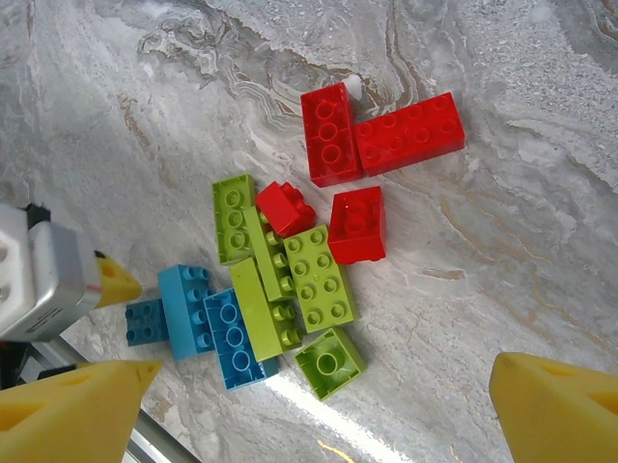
The axial distance from the jaws to the red lego seen at x=423, y=130 is 16.6 centimeters.
The axial distance from the jaws to the small red studded plastic brick seen at x=357, y=231 is 13.7 centimeters.
Going by the hand-eye camera, the hand must shift toward the red lego seen at x=423, y=130 up.
The arm's lateral step to align the jaws with the small green brick seen at x=321, y=282 is 0.6 centimeters right.
The small red studded plastic brick seen at x=357, y=231 is positioned to the gripper's right.
Relative to the camera, the small green brick seen at x=321, y=282 sits at a depth of 23.9 centimeters.
Relative to the end effector, the red lego seen at x=423, y=130 falls on the right.
